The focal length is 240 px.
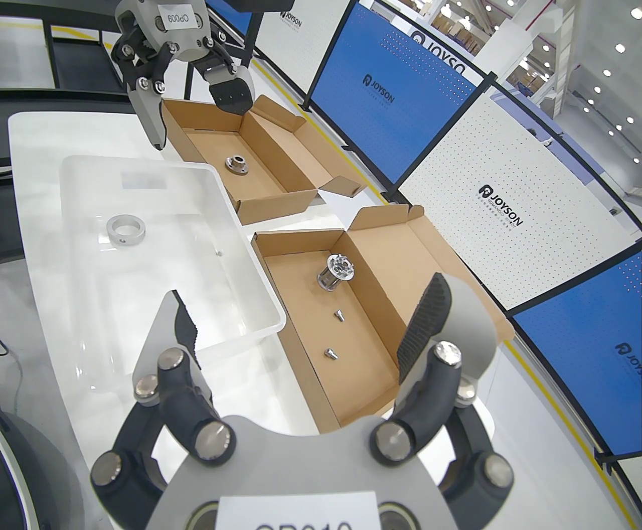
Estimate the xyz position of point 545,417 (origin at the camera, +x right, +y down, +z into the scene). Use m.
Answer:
(1.593, 1.060, 1.496)

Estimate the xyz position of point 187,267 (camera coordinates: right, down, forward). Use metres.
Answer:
(-0.191, 0.010, 0.366)

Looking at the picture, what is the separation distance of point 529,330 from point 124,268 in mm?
2407

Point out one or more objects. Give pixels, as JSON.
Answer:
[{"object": "silver ring", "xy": [123, 228]}, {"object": "clear plastic tray", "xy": [135, 161]}]

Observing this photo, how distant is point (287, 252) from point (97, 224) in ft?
0.973

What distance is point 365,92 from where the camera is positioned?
2155mm

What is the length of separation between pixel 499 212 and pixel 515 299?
671mm

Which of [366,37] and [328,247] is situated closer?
[328,247]

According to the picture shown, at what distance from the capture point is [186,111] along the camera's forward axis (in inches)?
21.76

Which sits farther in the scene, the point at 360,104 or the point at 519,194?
the point at 360,104

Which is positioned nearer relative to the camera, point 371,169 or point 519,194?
point 519,194

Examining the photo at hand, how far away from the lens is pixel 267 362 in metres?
0.339

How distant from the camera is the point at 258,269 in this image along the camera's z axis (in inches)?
12.44

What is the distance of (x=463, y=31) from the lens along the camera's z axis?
252.2 centimetres

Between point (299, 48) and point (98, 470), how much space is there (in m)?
3.480

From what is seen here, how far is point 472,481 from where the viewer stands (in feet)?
0.185

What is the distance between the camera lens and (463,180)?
179.4 cm

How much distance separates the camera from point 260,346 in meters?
0.348
